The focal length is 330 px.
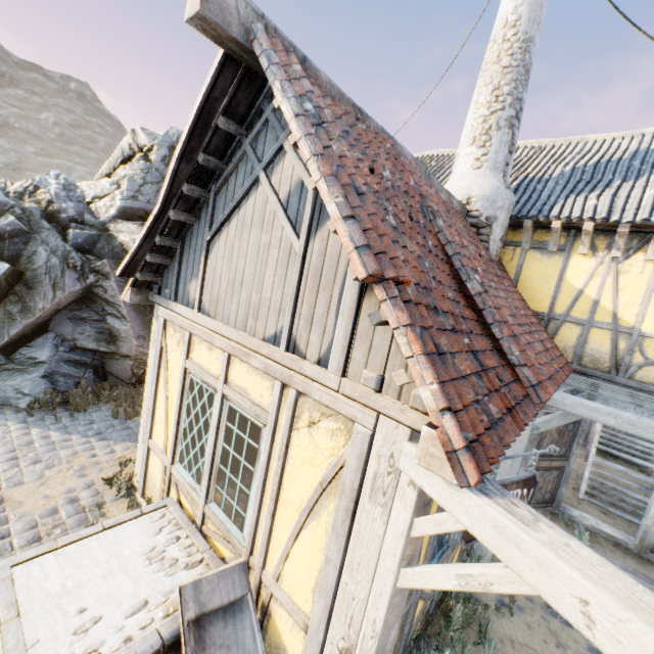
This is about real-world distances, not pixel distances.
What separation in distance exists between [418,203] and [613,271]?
498 cm

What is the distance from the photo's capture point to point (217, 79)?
292 centimetres

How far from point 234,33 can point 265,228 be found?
1.48 meters

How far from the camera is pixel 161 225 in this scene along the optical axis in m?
3.96

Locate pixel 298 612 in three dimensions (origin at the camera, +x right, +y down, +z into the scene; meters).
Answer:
(-0.24, 2.39, 2.74)

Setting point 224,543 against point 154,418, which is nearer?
point 224,543

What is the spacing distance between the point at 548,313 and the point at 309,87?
6.65 metres

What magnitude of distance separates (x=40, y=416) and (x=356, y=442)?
736cm

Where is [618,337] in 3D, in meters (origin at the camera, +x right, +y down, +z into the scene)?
(5.59, 0.21, 6.27)

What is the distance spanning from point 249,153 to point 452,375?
284cm

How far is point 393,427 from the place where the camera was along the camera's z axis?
87.5 inches

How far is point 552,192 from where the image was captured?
723 cm

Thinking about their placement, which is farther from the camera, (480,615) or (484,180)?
(484,180)

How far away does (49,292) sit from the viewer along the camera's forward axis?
7.25m

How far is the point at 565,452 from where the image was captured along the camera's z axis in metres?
6.62

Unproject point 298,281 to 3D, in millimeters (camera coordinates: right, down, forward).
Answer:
(-243, -393, 2826)

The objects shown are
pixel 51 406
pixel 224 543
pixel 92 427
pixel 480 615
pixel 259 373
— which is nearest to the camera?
pixel 259 373

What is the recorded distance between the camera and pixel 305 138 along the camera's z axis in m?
2.24

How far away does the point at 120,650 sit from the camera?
252cm

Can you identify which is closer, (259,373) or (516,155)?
(259,373)

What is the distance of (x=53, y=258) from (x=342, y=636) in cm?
913

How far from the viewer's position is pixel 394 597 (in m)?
2.20

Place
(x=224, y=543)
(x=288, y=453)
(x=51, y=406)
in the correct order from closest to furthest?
(x=288, y=453) → (x=224, y=543) → (x=51, y=406)
